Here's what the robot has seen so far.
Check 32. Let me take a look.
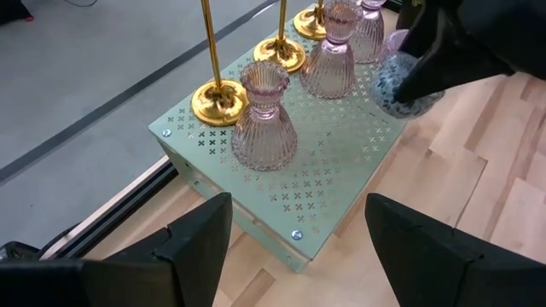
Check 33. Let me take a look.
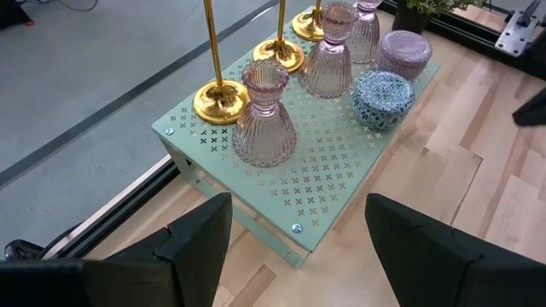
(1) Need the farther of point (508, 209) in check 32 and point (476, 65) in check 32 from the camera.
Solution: point (508, 209) in check 32
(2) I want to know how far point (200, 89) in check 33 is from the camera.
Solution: 12.7 in
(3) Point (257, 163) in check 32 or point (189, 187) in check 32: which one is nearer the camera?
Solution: point (257, 163) in check 32
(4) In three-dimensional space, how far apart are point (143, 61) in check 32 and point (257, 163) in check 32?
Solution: 69.9 in
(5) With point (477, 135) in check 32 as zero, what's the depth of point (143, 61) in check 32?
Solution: 49.4 in
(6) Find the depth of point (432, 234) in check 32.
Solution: 2.8 in
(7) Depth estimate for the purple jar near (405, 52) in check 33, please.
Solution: 12.8 in
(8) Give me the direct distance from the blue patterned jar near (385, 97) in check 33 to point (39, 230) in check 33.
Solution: 58.5 in
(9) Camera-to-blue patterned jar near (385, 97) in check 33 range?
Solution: 11.3 in
